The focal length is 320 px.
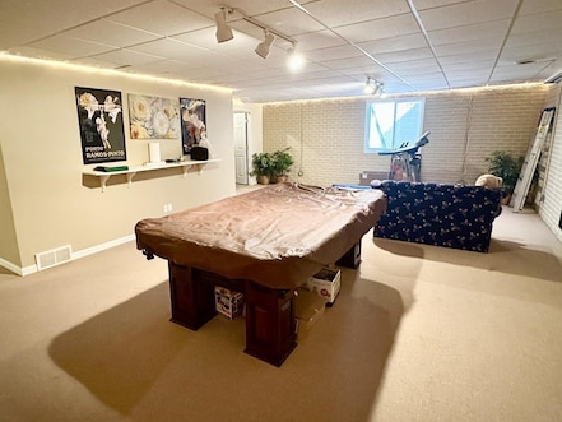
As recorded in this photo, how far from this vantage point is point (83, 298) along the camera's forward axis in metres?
2.88

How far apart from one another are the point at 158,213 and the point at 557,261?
5130 millimetres

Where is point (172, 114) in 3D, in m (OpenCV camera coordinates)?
(-1.71, -1.51, 4.83)

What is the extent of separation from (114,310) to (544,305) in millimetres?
3732

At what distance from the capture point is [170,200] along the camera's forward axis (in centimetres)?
508

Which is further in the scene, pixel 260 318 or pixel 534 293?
pixel 534 293

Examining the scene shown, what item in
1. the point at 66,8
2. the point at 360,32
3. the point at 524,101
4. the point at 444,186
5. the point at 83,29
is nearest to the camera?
the point at 66,8

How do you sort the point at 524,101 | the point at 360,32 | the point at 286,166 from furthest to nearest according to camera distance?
the point at 286,166
the point at 524,101
the point at 360,32

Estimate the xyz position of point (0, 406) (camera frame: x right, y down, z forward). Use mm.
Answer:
(-1619, 1120, 1739)

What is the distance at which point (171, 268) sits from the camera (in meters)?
2.54

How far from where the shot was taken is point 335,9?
7.36 ft

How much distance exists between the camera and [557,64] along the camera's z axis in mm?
4741

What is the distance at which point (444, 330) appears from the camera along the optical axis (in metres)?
2.66

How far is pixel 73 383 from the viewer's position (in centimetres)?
192

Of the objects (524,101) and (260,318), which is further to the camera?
(524,101)

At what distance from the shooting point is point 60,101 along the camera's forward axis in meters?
3.43

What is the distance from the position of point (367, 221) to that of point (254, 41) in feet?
6.40

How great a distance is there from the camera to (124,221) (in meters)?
4.38

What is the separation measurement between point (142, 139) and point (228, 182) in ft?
6.98

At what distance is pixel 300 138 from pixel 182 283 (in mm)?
6879

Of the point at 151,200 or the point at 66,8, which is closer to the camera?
the point at 66,8

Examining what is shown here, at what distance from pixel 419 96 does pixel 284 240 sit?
673 centimetres

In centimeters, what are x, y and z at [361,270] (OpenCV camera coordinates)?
(85, 65, 369)
